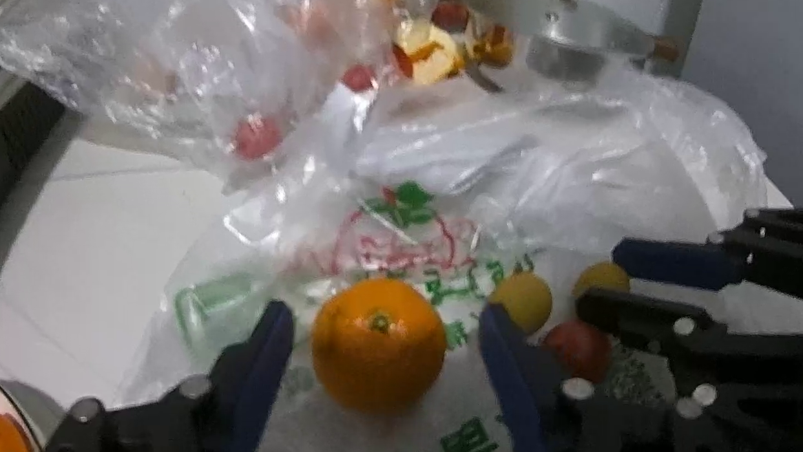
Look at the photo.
Query: If something struck the cherry tomato near [581, 347] on its right as seen in the photo, would the cherry tomato near [581, 347] move toward the middle or the edge of the frame?
1) the edge
2) the middle
Result: 2) the middle
Query: If a hook dragged the cherry tomato near [581, 347] horizontally until it reached the nearer side edge of the picture, would it move right or left?
1) left
2) right
Result: 2) right
